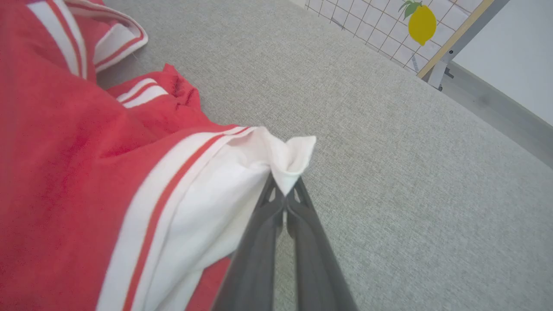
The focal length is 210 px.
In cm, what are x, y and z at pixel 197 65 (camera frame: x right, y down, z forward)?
(-6.9, -8.0, 18.8)

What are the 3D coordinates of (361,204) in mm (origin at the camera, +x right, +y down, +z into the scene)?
(63, 36, 154)

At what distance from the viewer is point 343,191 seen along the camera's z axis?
0.156 metres

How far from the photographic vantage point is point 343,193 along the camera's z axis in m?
0.155

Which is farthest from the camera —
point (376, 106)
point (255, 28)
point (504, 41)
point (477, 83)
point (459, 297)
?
point (477, 83)

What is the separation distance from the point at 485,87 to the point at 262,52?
0.963 m

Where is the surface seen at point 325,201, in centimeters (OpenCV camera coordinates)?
(3.6, 3.3, 15.1)

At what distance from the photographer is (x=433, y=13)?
0.549m

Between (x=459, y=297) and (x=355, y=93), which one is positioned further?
(x=355, y=93)

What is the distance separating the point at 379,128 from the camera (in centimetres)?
19.0

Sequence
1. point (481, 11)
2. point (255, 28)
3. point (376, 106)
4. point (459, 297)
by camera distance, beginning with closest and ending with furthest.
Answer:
point (459, 297) < point (376, 106) < point (255, 28) < point (481, 11)

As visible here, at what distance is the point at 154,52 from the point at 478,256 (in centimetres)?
31.1

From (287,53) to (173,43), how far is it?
109 millimetres

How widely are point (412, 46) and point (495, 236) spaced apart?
26.38 inches

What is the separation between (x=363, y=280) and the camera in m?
0.132

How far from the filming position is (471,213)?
0.548ft

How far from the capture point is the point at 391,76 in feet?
0.763

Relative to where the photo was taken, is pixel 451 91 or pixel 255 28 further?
pixel 451 91

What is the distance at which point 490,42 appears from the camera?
2.134ft

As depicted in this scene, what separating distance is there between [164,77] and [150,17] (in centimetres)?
10.8

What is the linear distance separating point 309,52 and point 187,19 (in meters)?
0.130

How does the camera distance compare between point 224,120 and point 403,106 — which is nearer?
point 224,120

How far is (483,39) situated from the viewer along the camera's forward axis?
65.7 cm
